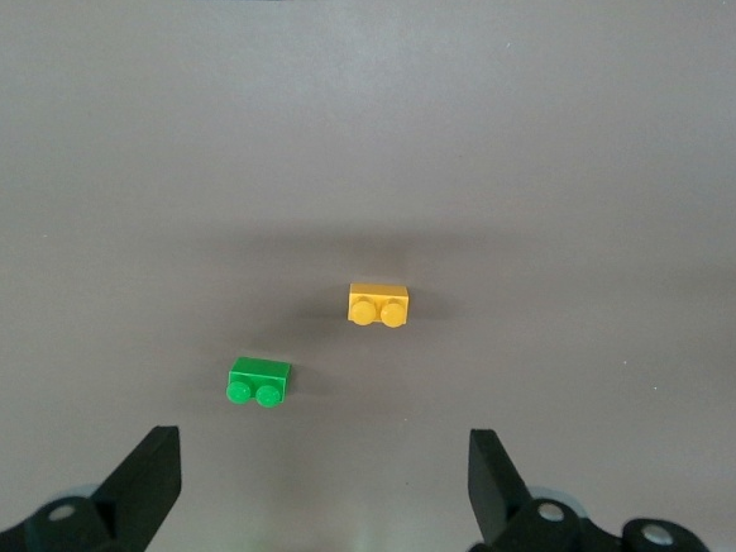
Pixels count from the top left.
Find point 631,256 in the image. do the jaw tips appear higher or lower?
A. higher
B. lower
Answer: B. lower
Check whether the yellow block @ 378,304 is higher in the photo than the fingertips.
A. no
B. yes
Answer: B. yes
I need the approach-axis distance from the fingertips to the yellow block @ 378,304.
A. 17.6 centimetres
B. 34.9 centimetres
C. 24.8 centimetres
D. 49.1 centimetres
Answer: B. 34.9 centimetres
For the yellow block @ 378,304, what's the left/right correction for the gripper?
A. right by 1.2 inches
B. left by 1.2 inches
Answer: A. right by 1.2 inches
